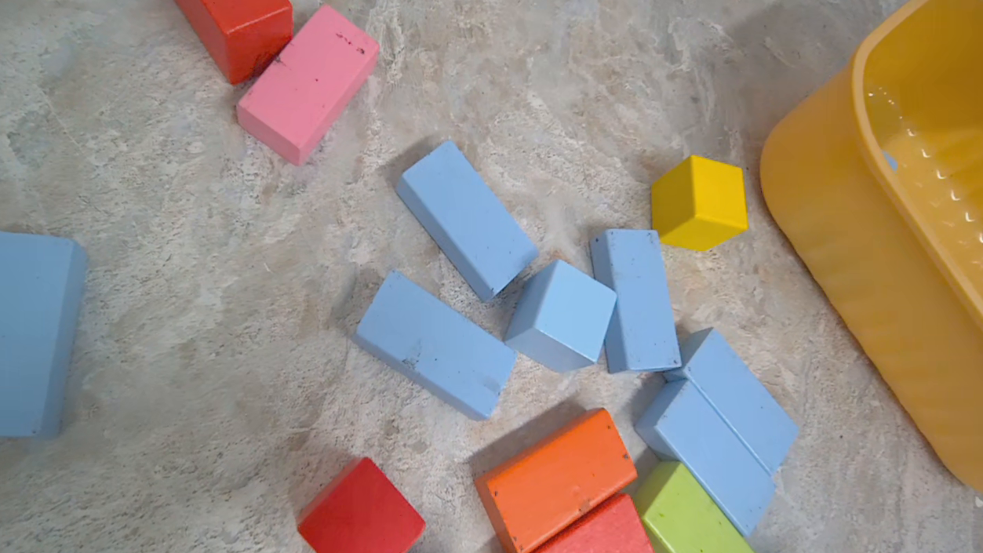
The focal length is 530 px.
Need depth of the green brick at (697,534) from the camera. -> About 20.8 cm
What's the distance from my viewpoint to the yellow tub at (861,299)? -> About 25.3 cm
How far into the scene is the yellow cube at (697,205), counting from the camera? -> About 22.9 cm
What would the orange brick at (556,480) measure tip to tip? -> About 5.9 cm
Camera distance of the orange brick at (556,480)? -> About 19.6 cm
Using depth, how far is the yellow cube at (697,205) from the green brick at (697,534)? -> About 12.7 cm
